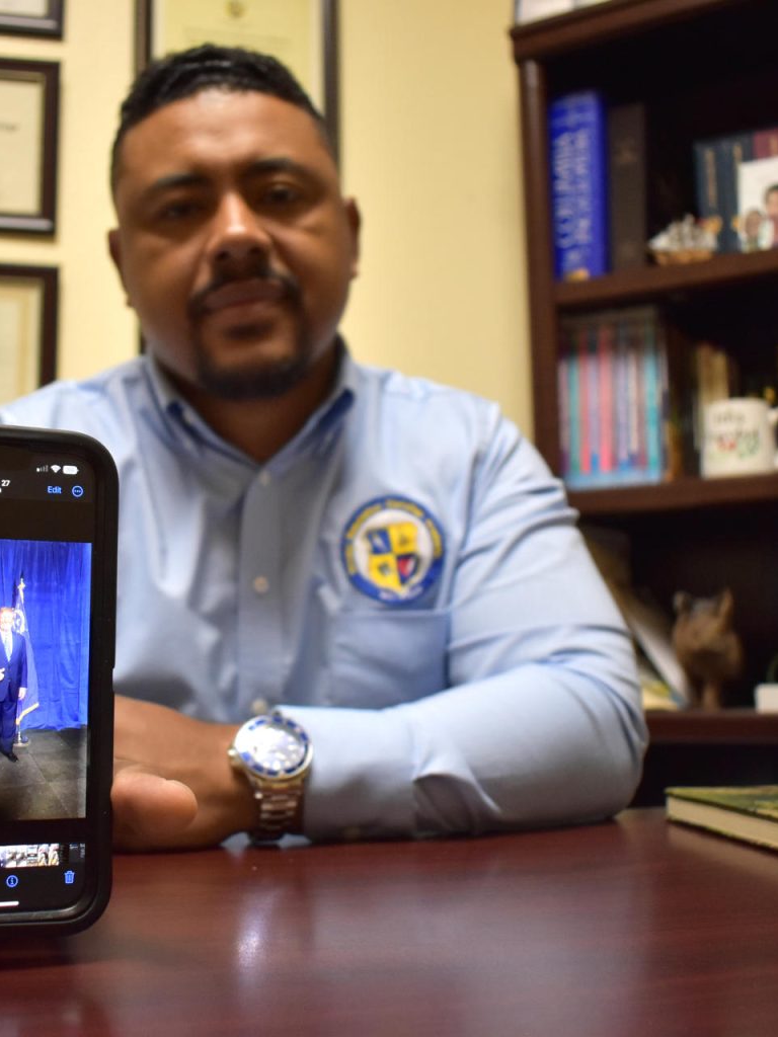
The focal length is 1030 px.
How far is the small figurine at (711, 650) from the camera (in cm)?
146.3
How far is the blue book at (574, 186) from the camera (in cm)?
157.2
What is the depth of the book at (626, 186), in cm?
155.6
